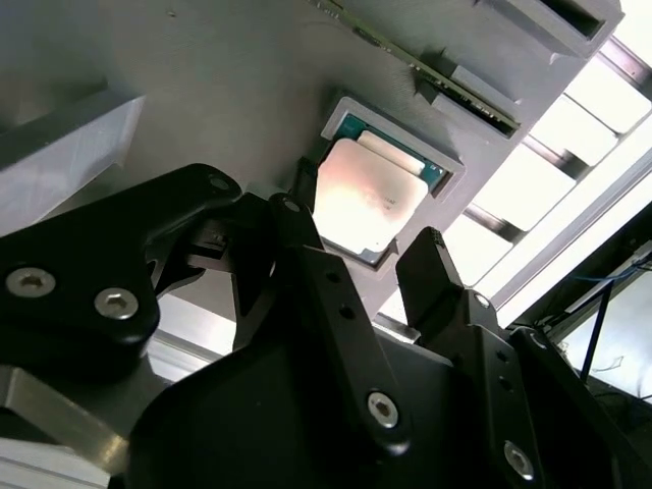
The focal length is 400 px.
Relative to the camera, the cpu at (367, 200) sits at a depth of 164 mm.
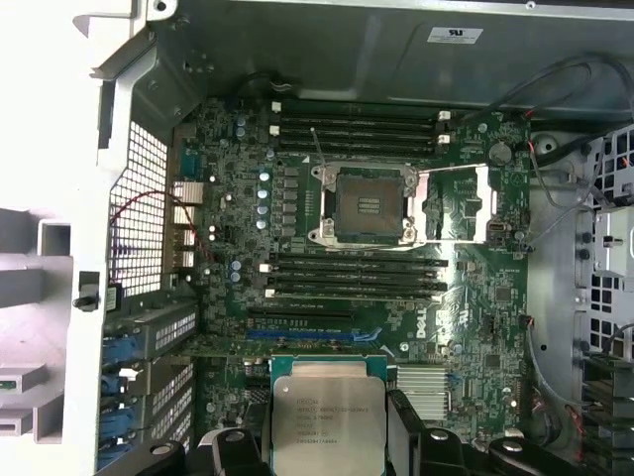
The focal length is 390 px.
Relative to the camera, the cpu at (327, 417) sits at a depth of 143 mm.
